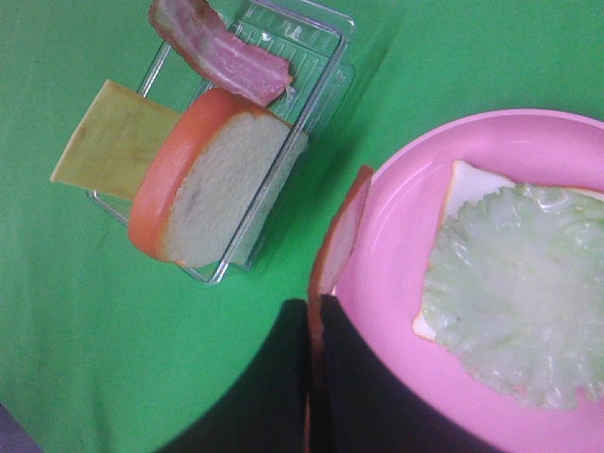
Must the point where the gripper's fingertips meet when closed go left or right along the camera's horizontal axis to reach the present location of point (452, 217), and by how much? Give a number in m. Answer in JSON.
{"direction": "right", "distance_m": 0.088}

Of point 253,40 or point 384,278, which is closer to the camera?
point 384,278

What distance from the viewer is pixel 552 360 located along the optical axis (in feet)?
0.81

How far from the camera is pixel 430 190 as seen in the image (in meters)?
0.30

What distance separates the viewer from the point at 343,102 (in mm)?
340

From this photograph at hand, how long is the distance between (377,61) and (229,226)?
0.516 feet

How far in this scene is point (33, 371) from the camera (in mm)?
416

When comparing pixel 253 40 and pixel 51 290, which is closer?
pixel 253 40

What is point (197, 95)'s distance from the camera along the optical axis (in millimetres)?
385

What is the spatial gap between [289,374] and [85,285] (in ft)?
1.23

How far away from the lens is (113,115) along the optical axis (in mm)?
330

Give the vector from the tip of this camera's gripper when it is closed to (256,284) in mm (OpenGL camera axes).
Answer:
(-34, -24, -228)

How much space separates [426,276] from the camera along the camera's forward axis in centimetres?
27.5

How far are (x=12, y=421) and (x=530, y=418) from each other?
415 millimetres

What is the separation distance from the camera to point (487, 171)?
0.28 metres

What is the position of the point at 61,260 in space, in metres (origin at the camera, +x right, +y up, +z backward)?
(-0.212, -0.044, -0.421)

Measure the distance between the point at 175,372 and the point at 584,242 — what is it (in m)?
0.29

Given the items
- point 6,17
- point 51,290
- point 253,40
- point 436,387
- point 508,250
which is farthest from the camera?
point 6,17

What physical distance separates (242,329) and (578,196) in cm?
23.4

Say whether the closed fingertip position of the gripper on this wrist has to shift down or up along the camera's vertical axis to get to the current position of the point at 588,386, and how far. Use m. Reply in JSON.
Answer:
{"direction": "down", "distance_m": 0.058}

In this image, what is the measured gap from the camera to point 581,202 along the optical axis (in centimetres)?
25.6

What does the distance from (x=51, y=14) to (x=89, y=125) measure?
8.71 inches

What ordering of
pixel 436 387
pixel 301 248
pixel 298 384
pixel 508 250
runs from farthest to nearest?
pixel 301 248 → pixel 436 387 → pixel 508 250 → pixel 298 384

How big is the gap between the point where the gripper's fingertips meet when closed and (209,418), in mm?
52

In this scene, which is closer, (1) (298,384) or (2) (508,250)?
(1) (298,384)

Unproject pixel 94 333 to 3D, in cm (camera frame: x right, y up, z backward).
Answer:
(-17.3, -10.3, -39.7)

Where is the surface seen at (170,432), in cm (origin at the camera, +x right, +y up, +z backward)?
(-9.9, -16.8, -35.9)
